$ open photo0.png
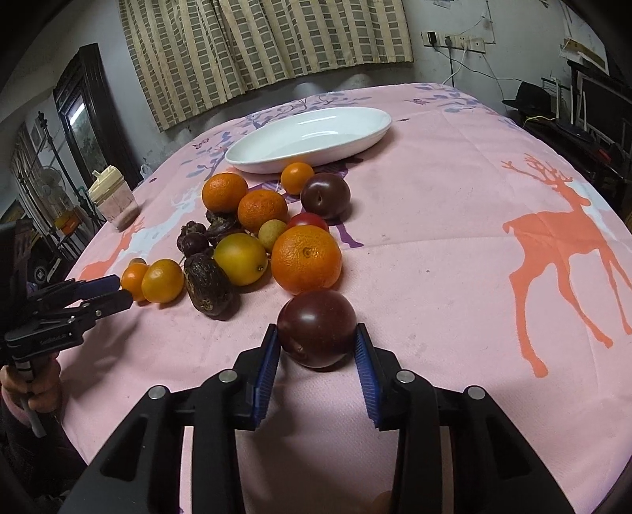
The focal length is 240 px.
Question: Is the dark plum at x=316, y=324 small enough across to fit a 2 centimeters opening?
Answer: No.

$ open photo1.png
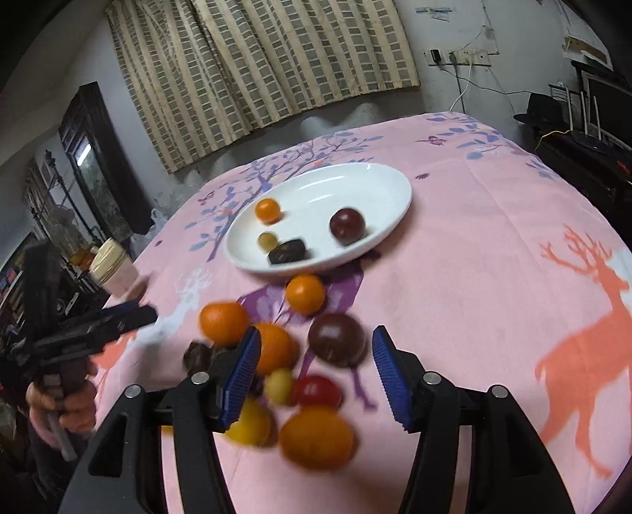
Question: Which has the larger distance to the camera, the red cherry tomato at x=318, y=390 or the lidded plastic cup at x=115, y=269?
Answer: The lidded plastic cup.

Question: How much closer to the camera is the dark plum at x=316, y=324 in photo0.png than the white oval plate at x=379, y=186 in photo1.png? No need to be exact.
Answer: 23 centimeters.

